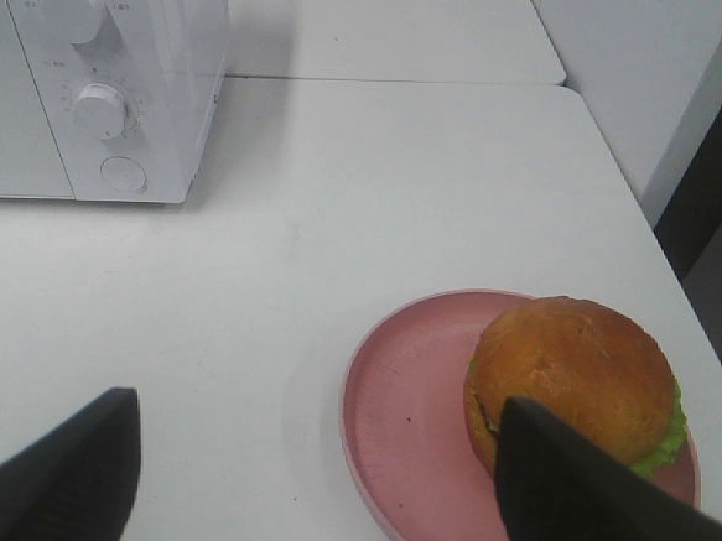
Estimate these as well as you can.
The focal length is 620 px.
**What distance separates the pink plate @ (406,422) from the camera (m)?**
Roughly 0.388 metres from the viewpoint.

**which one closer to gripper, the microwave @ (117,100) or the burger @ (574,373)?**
It would be the burger.

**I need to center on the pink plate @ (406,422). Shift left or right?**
Right, I think.

